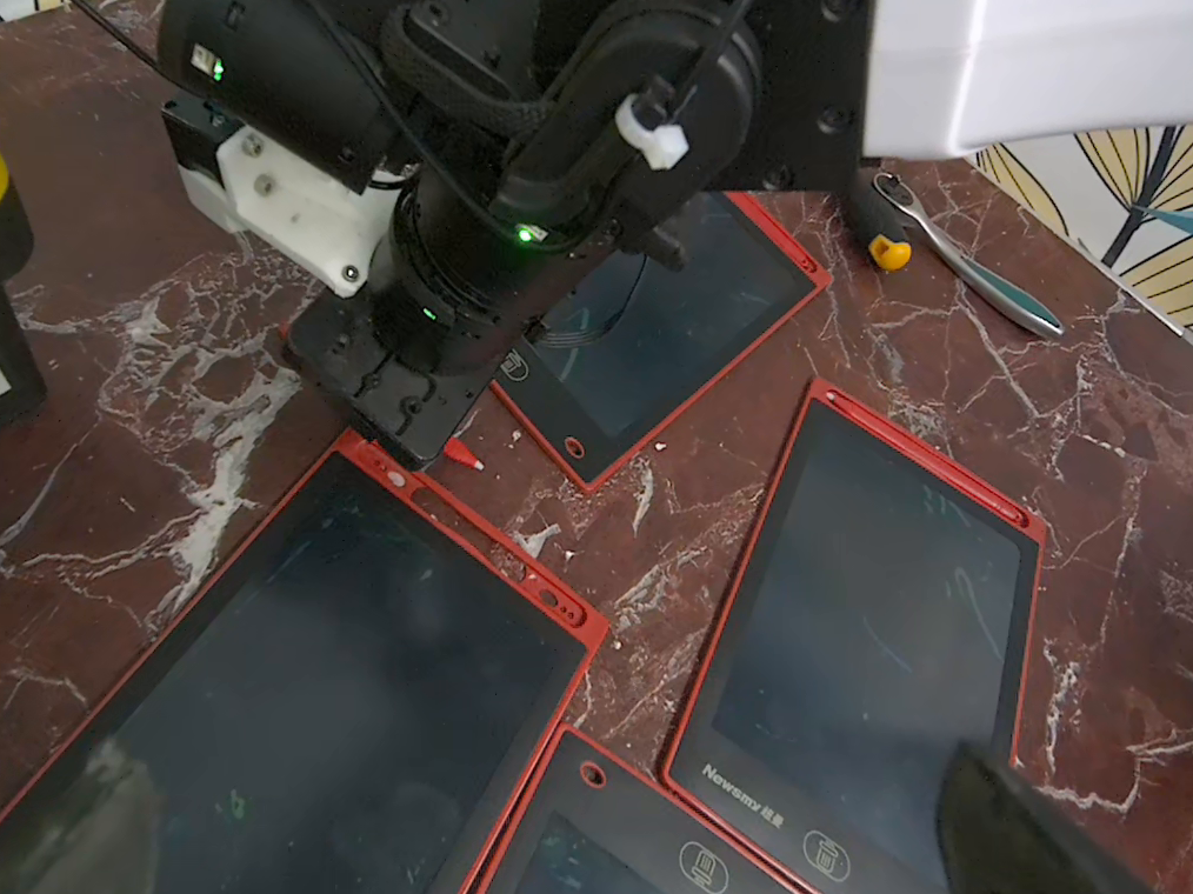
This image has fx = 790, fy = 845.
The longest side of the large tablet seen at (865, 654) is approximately 22.1 centimeters.
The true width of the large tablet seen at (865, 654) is 14.7 centimeters.
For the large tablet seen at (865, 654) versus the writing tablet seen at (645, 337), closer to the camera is the large tablet.
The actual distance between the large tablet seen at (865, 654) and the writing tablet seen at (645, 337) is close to 17.9 centimeters.
